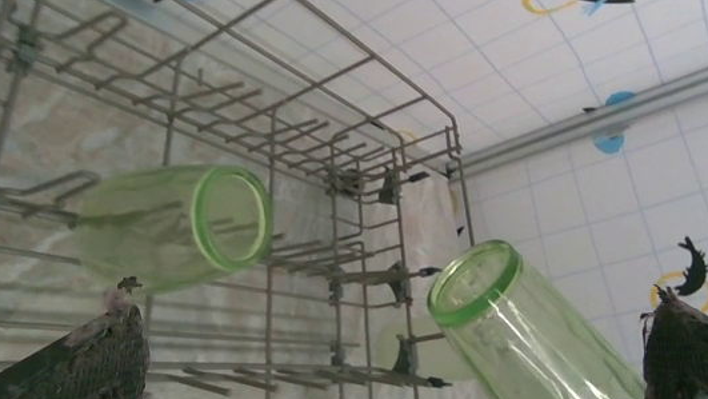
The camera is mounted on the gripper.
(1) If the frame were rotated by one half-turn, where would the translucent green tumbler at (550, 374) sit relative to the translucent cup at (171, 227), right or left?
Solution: Left
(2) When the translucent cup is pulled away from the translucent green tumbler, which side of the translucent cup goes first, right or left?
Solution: Left
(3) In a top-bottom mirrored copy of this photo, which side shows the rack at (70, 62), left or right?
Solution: Left
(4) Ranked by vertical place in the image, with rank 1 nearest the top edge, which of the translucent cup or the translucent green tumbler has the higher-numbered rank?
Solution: The translucent green tumbler
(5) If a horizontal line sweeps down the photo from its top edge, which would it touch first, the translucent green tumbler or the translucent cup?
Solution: The translucent cup
